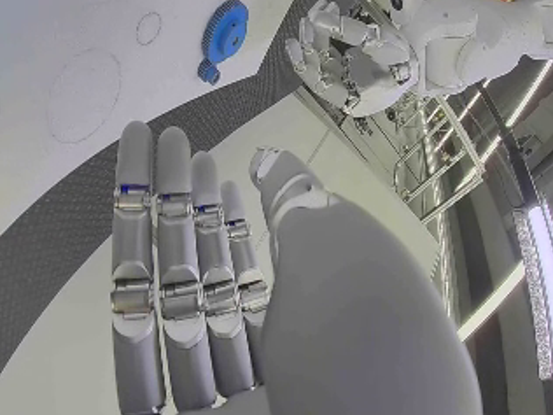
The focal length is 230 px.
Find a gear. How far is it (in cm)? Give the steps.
Location: (228, 27)
Endpoints: (211, 60), (239, 4)
Size in pixels = √((239 − 211)² + (60 − 4)²) = 63 px
Actual size ≈ 5.6 cm
Distance = focal length × actual size ÷ size in pixels = 230 × 5.6 ÷ 63 = 20.4 cm
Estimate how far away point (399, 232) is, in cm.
116.6
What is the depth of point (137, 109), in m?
0.178
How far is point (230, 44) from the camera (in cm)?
20.8
